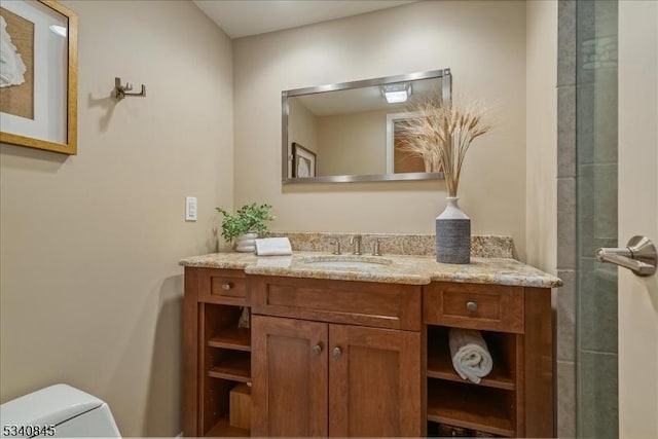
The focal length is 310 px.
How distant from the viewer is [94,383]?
1.15m

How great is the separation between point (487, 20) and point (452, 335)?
1540 mm

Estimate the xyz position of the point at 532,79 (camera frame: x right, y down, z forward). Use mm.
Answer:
(930, -641, 1410)

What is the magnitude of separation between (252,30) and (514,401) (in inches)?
90.3

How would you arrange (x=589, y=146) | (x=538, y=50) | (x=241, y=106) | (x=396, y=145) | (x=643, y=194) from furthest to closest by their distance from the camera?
(x=241, y=106) → (x=396, y=145) → (x=538, y=50) → (x=589, y=146) → (x=643, y=194)

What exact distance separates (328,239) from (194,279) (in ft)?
2.42

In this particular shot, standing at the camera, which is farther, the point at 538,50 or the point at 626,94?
the point at 538,50

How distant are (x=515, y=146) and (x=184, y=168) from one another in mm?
1679

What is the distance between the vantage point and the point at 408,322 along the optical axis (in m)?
1.10

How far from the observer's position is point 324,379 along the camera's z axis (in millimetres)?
1183

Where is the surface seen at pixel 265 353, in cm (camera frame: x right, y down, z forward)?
(-26, 55, 126)

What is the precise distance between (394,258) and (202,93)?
4.60 ft

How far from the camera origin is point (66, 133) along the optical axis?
1.06m

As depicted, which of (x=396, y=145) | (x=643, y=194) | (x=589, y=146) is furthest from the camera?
(x=396, y=145)

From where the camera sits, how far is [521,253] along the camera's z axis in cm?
150

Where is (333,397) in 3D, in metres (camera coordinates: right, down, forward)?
(0.02, 0.68, 1.17)

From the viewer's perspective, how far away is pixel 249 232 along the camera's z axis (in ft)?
5.80

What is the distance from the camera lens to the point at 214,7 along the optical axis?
1.71 metres

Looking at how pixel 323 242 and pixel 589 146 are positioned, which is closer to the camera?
pixel 589 146

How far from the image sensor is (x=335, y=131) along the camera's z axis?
5.88ft

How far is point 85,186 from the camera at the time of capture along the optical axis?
44.8 inches

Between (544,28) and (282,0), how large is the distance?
1.26 m

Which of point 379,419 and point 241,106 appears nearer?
point 379,419
